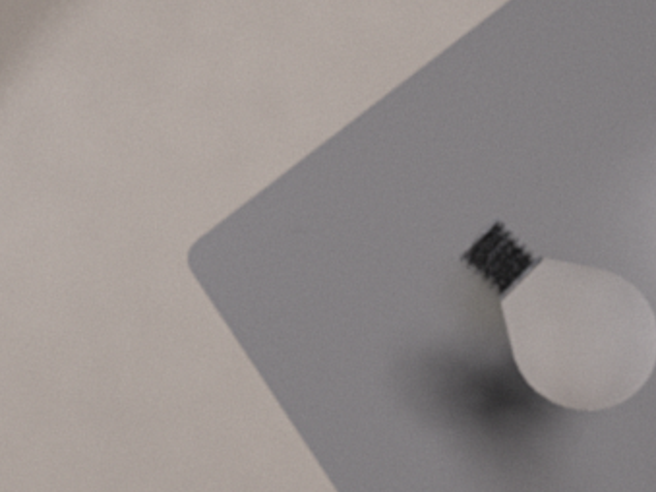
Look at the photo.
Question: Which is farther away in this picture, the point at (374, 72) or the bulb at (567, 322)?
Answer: Comparing the bulb at (567, 322) and the point at (374, 72), the more distant object is the point at (374, 72).

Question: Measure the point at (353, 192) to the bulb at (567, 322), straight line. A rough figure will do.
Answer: The real-world distance between the point at (353, 192) and the bulb at (567, 322) is approximately 0.12 m.

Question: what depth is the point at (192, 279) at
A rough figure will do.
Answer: The point at (192, 279) lies at roughly 0.34 m from the camera.

